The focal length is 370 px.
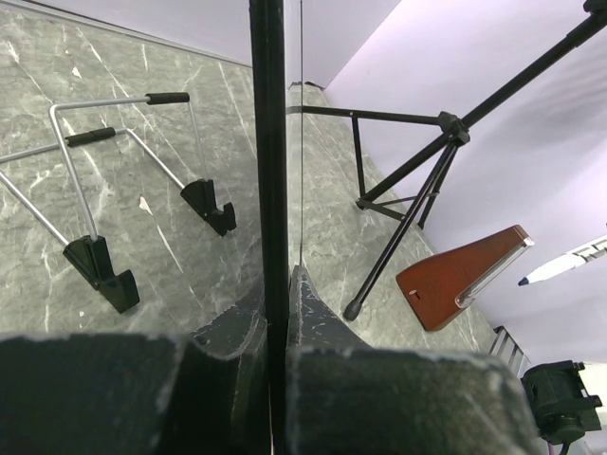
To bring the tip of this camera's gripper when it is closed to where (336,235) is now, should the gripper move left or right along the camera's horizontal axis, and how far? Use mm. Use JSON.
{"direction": "right", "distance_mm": 60}

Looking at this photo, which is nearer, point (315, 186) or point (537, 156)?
point (315, 186)

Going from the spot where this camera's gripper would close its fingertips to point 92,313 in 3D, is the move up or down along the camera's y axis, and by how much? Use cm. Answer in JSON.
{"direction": "down", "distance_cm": 5.0}

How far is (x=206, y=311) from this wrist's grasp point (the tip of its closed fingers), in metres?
0.244

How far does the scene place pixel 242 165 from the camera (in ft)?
1.778

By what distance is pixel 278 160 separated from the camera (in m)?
0.075

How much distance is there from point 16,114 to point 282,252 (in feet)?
1.327

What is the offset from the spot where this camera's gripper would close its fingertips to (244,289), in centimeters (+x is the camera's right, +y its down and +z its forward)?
(-5.9, 4.9, 26.5)

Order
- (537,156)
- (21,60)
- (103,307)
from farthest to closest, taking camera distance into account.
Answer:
1. (537,156)
2. (21,60)
3. (103,307)

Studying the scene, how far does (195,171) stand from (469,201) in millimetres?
593

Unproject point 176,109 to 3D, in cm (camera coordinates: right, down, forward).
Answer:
(-17.6, -17.0, 52.0)

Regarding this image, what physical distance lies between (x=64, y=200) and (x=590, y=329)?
2.930 feet

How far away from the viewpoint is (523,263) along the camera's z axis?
761mm

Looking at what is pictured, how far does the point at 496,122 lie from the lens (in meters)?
0.743

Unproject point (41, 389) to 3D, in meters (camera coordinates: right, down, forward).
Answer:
(-0.022, 0.013, 0.031)

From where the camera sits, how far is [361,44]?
88.4 centimetres

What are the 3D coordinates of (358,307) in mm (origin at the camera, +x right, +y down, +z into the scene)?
(73, 102, 488)

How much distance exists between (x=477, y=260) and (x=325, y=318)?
527 mm

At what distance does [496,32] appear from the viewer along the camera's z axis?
2.365 feet

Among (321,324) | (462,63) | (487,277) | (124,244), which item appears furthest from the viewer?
(462,63)

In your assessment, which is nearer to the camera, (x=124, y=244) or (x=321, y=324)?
(x=321, y=324)

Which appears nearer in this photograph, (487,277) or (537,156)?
(487,277)

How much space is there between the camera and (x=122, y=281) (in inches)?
11.71

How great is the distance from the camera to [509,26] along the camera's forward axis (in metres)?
0.707

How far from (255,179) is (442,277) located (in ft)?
1.073

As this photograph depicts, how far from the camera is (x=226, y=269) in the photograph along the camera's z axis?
0.414 metres

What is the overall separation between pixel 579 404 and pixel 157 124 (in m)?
0.638
